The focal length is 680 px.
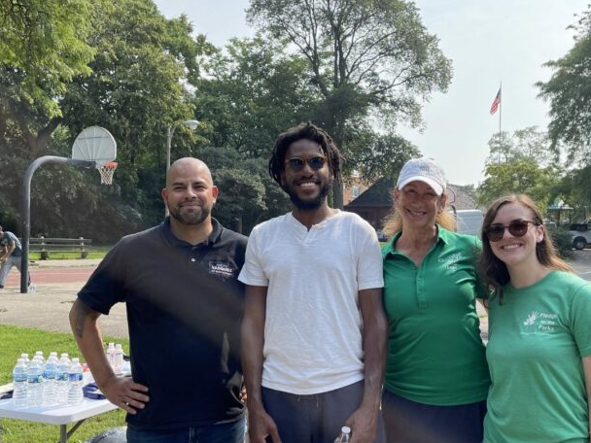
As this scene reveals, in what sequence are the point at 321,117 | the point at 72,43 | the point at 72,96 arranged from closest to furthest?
the point at 72,43
the point at 72,96
the point at 321,117

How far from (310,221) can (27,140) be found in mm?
39321

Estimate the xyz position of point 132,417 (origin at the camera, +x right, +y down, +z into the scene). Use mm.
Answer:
(-655, 791, 2760)

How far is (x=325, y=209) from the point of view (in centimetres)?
271

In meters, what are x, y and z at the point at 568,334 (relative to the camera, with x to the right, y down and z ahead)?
(0.91, 0.38, 2.21)

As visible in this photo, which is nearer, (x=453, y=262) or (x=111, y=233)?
(x=453, y=262)

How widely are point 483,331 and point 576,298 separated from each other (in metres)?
7.53

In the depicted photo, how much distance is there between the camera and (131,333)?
280cm

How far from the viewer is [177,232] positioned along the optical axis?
114 inches

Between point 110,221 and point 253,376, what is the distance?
40.7 m

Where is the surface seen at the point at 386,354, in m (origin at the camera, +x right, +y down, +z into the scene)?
(0.35, 0.51, 2.60)

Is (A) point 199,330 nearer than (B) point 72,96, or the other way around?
(A) point 199,330

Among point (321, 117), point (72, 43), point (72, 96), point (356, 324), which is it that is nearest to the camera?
point (356, 324)

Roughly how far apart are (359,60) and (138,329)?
162 ft

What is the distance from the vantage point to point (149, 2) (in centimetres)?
4286

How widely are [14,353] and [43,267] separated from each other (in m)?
16.9

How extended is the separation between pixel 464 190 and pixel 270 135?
20004 mm

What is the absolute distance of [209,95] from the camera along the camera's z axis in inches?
1885

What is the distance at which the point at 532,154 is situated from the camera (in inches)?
2292

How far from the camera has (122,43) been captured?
126ft

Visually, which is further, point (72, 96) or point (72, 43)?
point (72, 96)

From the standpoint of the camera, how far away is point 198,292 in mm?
2786

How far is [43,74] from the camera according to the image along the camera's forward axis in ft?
55.7
